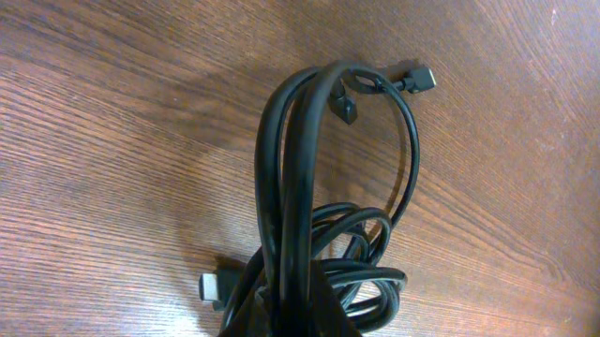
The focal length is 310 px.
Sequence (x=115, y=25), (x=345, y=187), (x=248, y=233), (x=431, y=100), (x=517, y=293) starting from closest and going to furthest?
(x=115, y=25)
(x=248, y=233)
(x=345, y=187)
(x=431, y=100)
(x=517, y=293)

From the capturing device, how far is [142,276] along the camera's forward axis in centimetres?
15.0

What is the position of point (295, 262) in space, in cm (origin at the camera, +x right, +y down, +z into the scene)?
(-0.1, 2.2, 7.2)

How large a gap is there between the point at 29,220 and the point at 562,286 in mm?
637

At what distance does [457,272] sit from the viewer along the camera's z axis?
29.8cm

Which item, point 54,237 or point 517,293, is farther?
point 517,293

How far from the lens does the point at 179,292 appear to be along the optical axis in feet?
0.528

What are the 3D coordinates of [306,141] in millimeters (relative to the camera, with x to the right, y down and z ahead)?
(1, -7, 74)

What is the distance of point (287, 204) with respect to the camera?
7.3cm

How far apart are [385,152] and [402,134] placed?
1.9 centimetres

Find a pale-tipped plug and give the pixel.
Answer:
(214,285)

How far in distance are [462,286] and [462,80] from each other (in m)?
0.208

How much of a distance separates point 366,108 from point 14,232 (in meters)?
0.185

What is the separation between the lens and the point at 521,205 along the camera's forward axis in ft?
1.097

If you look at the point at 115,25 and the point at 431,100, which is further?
the point at 431,100

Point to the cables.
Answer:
[292,168]

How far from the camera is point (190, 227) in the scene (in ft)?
0.512

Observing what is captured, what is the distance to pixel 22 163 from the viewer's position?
118 millimetres

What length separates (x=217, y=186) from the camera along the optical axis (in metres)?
0.158
